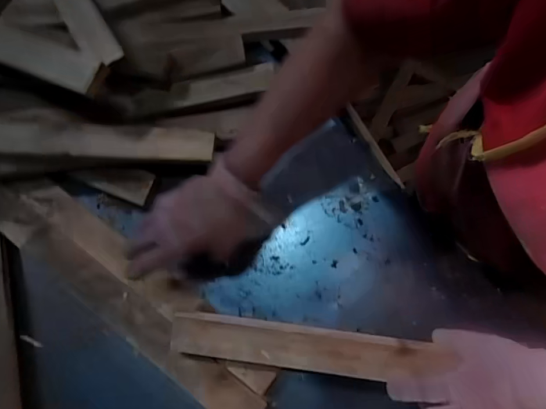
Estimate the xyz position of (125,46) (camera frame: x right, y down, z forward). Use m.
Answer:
(-0.233, -0.248, 0.594)

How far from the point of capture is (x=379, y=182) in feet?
1.841

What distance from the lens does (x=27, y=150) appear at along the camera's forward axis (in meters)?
0.544

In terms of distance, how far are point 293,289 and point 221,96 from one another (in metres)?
0.316

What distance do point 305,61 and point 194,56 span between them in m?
0.299

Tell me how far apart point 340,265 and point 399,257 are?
8.4 cm

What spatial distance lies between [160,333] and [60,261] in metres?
0.184

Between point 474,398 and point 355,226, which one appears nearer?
point 474,398

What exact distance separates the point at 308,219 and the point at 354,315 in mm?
146

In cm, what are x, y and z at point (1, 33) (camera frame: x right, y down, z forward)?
(-38.6, -24.3, 53.6)

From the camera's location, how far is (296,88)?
0.390 m

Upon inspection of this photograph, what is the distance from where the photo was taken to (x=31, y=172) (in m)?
0.567

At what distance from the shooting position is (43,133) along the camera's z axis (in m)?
0.558

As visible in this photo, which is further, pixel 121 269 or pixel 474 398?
pixel 121 269

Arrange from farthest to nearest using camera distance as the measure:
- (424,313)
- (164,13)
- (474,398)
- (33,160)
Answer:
(164,13) → (33,160) → (424,313) → (474,398)

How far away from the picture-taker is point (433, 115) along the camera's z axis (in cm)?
134.7

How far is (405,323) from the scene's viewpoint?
1.656ft

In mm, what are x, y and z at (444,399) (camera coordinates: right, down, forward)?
(185, 211, 407)

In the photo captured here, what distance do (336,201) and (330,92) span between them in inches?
7.85

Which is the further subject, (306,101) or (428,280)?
(428,280)

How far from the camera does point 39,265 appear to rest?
53.4cm

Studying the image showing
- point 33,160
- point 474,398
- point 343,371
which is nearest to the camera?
point 474,398

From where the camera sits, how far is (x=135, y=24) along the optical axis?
61.9 cm
